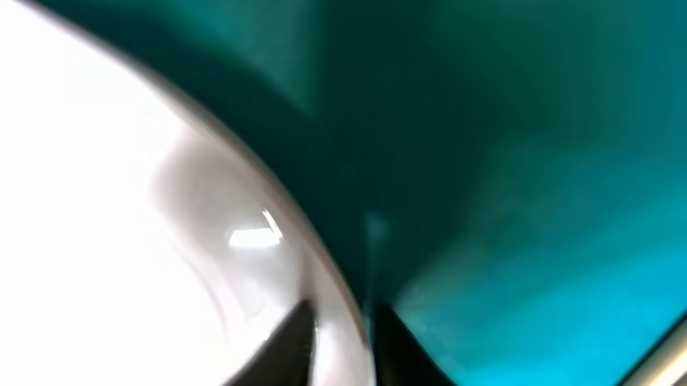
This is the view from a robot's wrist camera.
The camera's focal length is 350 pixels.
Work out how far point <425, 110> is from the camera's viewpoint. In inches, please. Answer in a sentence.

Seen from the camera, point <425, 110> lies at a depth of 2.7 inches.

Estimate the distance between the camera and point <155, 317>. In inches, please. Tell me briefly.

The distance from the camera to point <155, 317> is 3.6 inches.

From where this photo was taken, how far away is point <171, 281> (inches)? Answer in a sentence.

The estimated depth of point <171, 281> from the camera is 3.4 inches.

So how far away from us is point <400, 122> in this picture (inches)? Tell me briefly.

Point <400, 122> has a depth from the camera of 2.8 inches.

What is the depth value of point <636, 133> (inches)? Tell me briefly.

Point <636, 133> sits 2.7 inches from the camera.

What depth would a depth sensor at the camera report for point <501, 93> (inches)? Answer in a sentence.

The distance from the camera to point <501, 93> comes out to 2.6 inches.

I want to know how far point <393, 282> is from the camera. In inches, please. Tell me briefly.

The scene depth at point <393, 282> is 3.6 inches.

